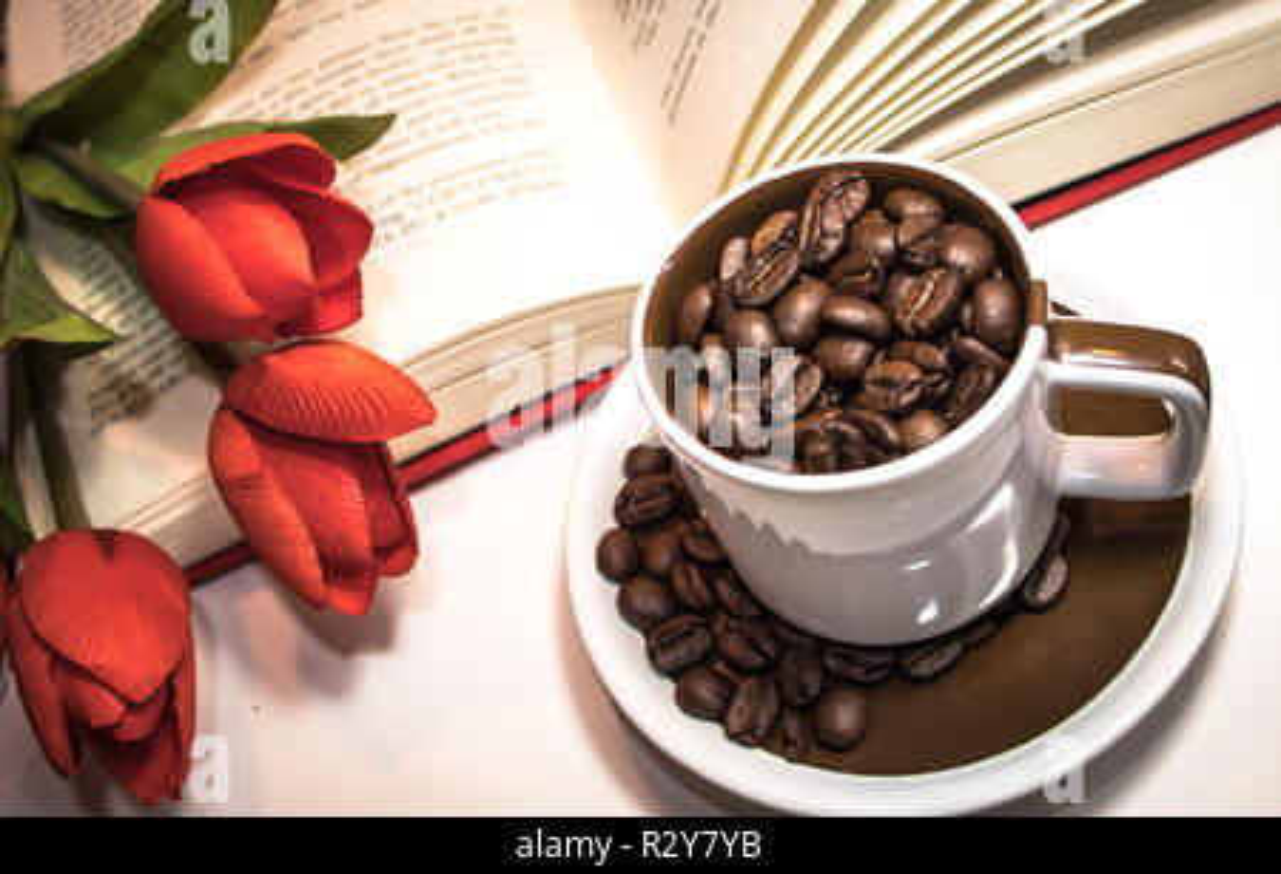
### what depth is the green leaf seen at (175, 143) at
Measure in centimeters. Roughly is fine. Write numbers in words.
thirty-five centimetres

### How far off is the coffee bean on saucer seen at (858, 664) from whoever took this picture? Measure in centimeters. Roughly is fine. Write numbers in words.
twenty-nine centimetres

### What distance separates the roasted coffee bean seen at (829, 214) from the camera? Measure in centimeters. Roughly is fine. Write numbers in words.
twenty-seven centimetres

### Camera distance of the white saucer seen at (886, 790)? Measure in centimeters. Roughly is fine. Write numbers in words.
twenty-seven centimetres

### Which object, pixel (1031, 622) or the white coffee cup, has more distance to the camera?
pixel (1031, 622)

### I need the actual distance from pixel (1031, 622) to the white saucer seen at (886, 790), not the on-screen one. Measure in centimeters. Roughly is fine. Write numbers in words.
four centimetres

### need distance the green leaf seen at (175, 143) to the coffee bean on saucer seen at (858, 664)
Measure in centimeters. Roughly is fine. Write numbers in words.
eighteen centimetres

